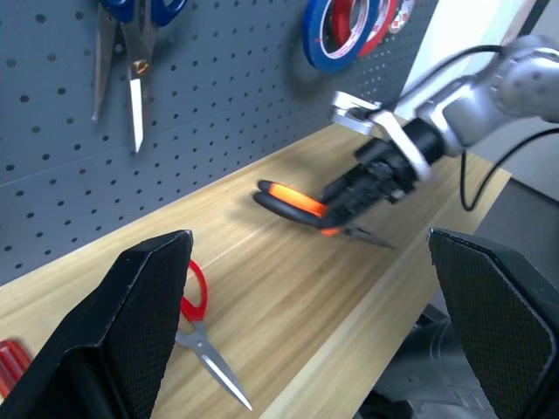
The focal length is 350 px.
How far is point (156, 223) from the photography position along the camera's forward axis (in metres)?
0.391

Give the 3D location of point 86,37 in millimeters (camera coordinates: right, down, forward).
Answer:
(-134, -123, 239)

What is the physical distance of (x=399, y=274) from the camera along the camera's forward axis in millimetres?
397

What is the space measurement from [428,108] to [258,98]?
0.201 metres

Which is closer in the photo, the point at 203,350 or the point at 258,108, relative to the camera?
the point at 203,350

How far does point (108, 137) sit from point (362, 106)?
239 millimetres

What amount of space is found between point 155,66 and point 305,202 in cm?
18.4

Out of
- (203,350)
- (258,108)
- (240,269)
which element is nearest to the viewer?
(203,350)

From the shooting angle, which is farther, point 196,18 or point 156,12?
point 196,18

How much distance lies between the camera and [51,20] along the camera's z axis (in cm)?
21.9

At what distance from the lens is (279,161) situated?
51.4cm

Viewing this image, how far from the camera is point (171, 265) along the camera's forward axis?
3.45 inches

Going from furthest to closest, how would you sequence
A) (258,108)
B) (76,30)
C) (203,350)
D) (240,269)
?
1. (258,108)
2. (240,269)
3. (203,350)
4. (76,30)

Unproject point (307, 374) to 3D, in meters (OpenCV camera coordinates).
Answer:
(0.026, 0.142, 0.299)

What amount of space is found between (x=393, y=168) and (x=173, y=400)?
0.267m

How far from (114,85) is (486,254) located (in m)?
0.289

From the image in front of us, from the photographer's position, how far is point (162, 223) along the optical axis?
1.289 feet

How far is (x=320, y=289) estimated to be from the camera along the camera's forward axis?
36.3 centimetres

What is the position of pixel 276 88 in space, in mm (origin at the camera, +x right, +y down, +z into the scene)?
(-2, -158, 436)

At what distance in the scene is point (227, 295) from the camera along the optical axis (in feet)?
1.117

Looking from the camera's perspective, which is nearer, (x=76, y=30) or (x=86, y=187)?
(x=76, y=30)

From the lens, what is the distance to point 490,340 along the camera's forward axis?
74mm

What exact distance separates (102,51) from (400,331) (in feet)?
1.170
